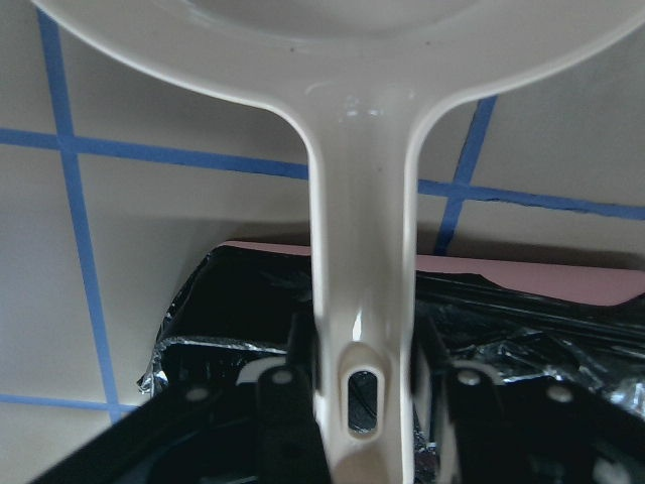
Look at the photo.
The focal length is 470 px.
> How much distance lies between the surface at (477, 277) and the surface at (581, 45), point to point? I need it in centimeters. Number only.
16.2
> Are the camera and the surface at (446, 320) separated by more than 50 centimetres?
no
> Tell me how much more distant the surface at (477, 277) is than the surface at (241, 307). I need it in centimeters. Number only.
4.3
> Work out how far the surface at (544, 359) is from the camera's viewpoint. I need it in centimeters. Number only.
23.5
